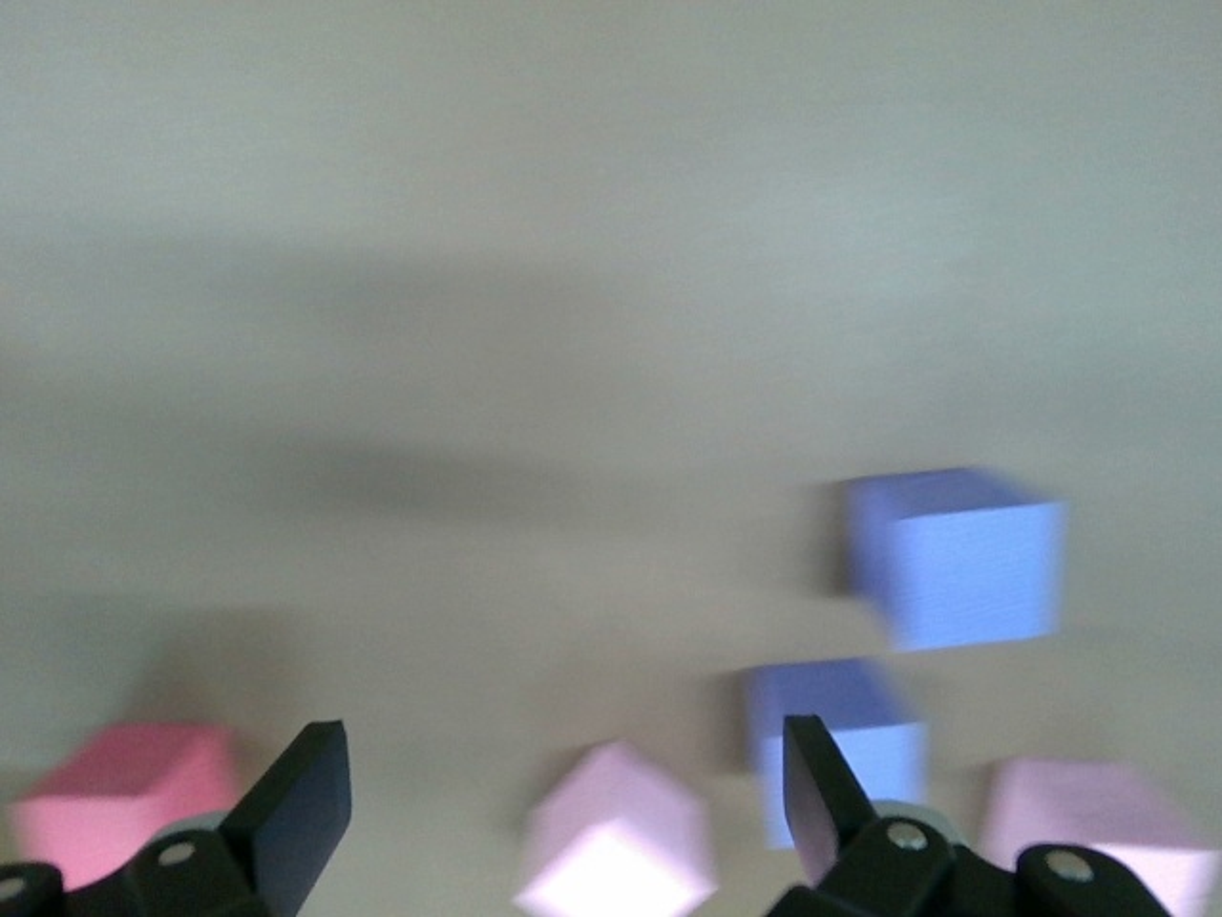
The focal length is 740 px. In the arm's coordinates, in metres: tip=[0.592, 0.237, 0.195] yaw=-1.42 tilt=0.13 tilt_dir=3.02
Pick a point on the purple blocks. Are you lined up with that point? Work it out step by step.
Purple blocks: pixel (955, 554)
Spot straight below the gripper: (604, 484)
Error right in the picture ≈ 0.149 m
Error up in the picture ≈ -0.014 m
Picture right, in the arm's axes = (cos(yaw), sin(yaw)) = (cos(-1.42), sin(-1.42)) = (0.150, -0.989)
Picture up, in the arm's axes = (-sin(yaw), cos(yaw)) = (0.989, 0.150)
Move = error right × picture right + error up × picture up = 0.149 × (0.150, -0.989) + (-0.014) × (0.989, 0.150) = (0.009, -0.149) m
Goal = tip + move = (0.592, 0.237) + (0.009, -0.149) = (0.601, 0.088) m
Distance to move = √(0.009² + (-0.149)²) = 0.149 m
Lined up (within 0.02 m)? 0.149 ≥ 0.02, so no
